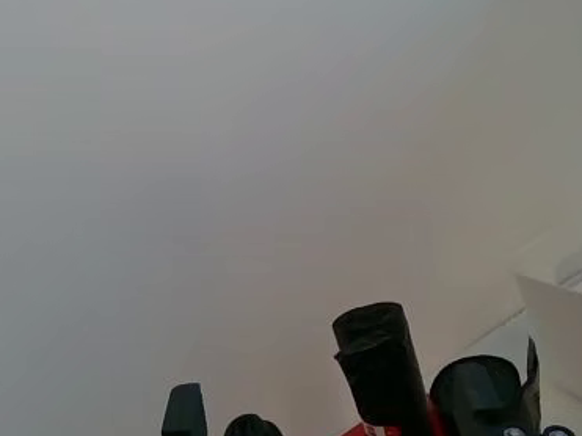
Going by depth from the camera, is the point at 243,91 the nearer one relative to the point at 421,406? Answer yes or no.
No
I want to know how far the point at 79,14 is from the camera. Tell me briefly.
Close to 0.424 m.
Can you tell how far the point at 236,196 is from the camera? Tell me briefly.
The camera is 0.492 m from the point at 236,196.
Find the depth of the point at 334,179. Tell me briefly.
0.528 m, roughly.
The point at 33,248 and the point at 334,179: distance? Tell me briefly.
~0.242 m
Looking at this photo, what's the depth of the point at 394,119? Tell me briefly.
0.546 m, roughly.
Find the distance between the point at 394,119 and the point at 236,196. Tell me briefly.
About 0.162 m apart.
